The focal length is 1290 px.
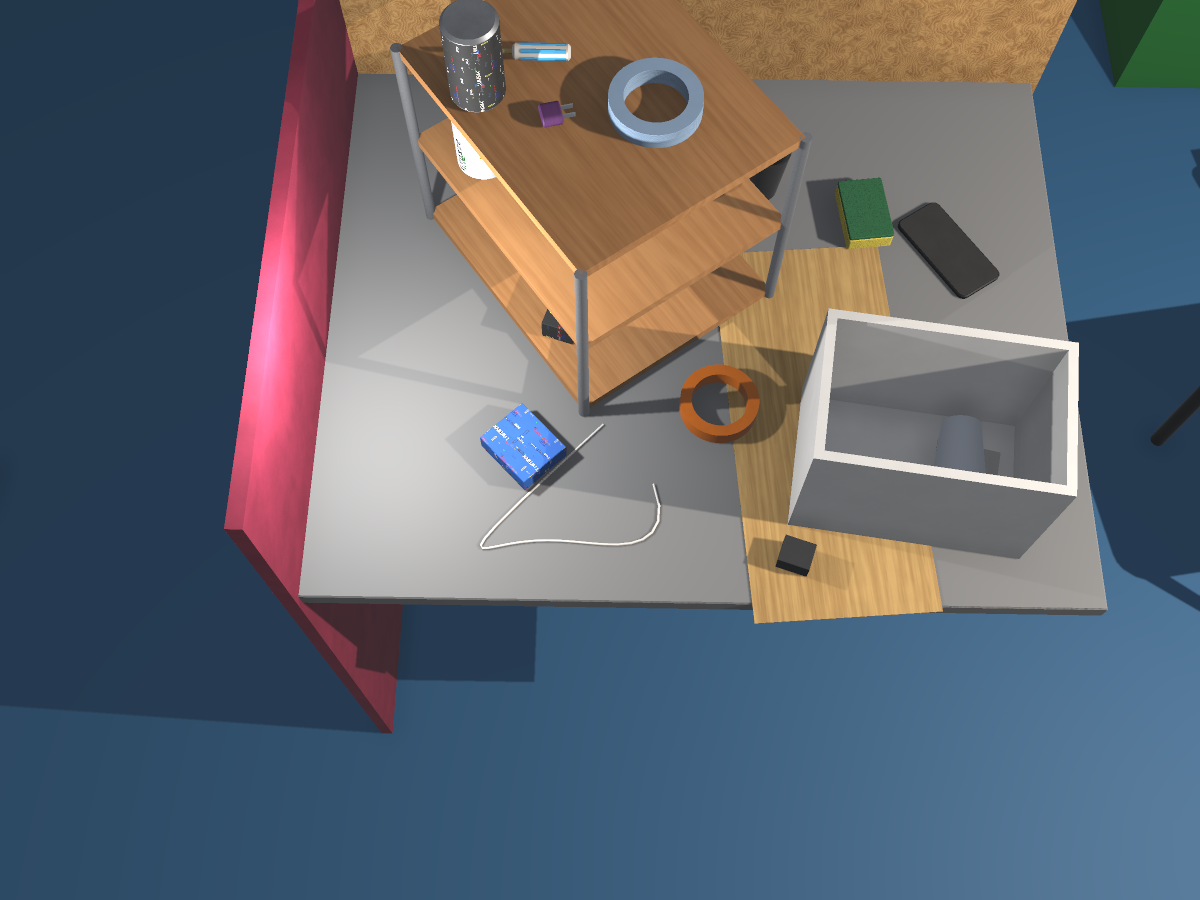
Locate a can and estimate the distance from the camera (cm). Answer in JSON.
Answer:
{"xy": [473, 54], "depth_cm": 141.5}

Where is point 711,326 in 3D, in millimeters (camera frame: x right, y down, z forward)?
(154, -171, 1788)

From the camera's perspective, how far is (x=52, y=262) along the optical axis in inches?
110.62

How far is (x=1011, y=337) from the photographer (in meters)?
1.546

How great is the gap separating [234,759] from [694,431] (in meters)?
1.196

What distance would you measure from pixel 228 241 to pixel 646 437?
1.472m

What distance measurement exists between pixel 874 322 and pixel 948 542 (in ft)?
1.022

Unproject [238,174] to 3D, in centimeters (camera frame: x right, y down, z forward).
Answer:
(-81.3, -62.0, 290.3)

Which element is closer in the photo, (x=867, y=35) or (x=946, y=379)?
(x=946, y=379)

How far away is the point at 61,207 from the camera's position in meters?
2.867

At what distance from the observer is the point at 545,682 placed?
244.1 cm

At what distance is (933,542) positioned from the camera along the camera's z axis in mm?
1661

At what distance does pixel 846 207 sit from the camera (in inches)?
72.66

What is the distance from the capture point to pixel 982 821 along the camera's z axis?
2.341 metres

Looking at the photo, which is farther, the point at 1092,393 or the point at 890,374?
the point at 1092,393

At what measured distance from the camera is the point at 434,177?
1.904 m

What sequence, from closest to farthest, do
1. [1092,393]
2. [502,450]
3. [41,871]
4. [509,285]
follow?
1. [502,450]
2. [509,285]
3. [41,871]
4. [1092,393]

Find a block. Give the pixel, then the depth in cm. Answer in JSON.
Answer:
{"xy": [796, 555], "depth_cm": 163.8}

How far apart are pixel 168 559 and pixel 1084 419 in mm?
1874
